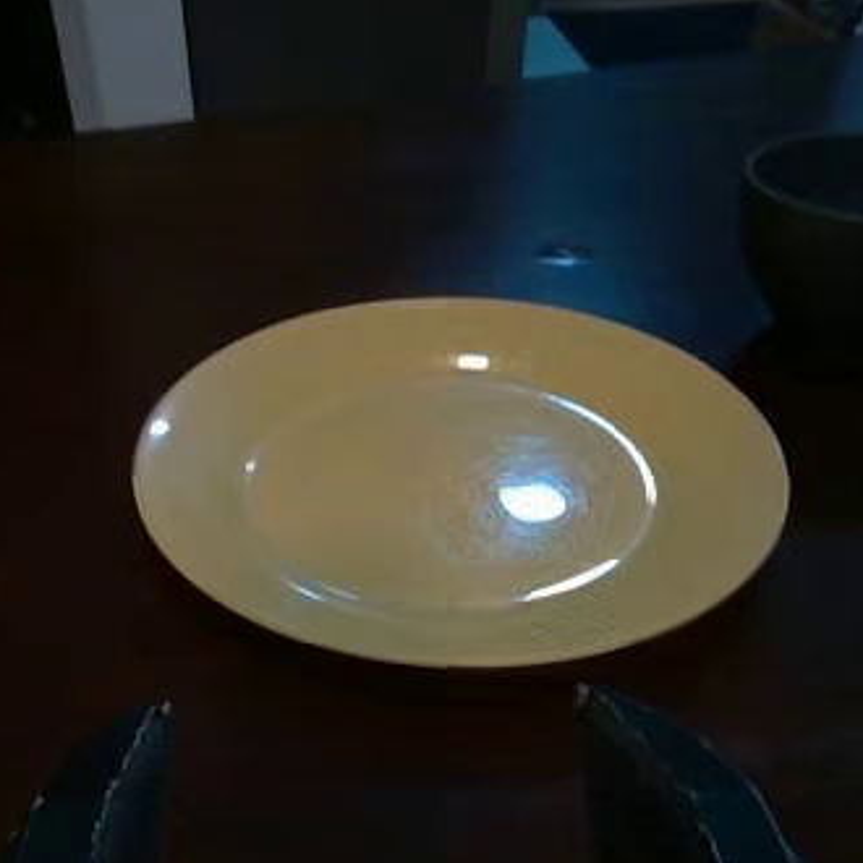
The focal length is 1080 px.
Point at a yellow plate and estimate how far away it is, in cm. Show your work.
Location: (456, 477)
Opposite edges: (134, 483), (788, 483)
Apparent span = 788 − 134 = 654 px
Actual span ≈ 20.3 cm
Depth = focal length × actual span ÷ apparent span = 1080 × 20.3 ÷ 654 = 33.5 cm
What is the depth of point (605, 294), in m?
0.466
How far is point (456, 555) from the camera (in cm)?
33.2
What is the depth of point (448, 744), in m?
0.285
